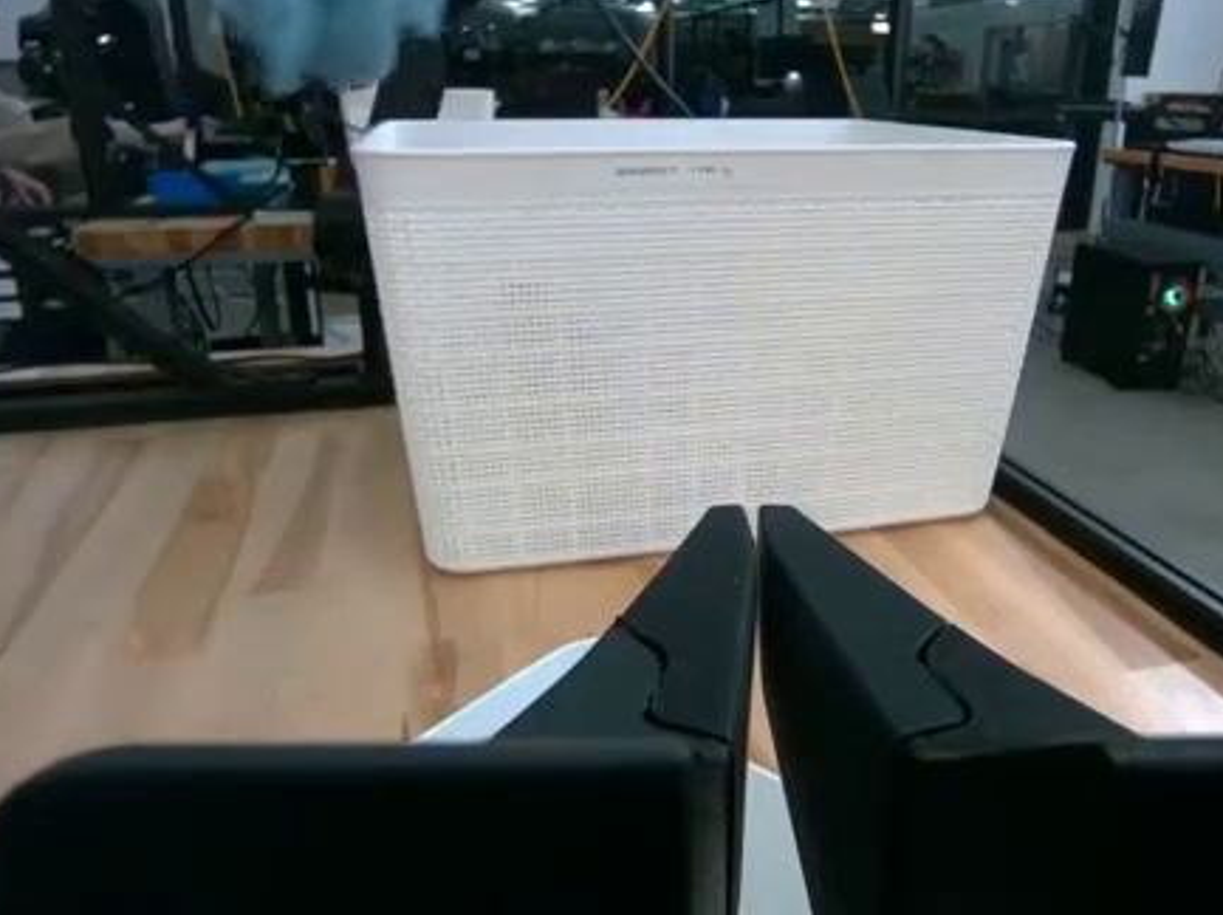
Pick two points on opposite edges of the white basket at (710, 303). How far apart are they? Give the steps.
Physical size ~ 33.2 cm
Opposite edges: (391, 346), (1023, 337)
Size in the image = sqrt((1023 - 391)**2 + (346 - 337)**2) = 632 px
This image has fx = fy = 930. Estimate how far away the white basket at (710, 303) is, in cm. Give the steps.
Depth = focal length * physical size / size in the image = 930 * 33.2 / 632 = 48.9 cm
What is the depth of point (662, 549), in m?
0.506
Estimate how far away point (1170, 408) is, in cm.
338.2
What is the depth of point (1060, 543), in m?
0.524
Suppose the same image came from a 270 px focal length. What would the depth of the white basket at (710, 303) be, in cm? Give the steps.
Depth = focal length * physical size / size in the image = 270 * 33.2 / 632 = 14.2 cm
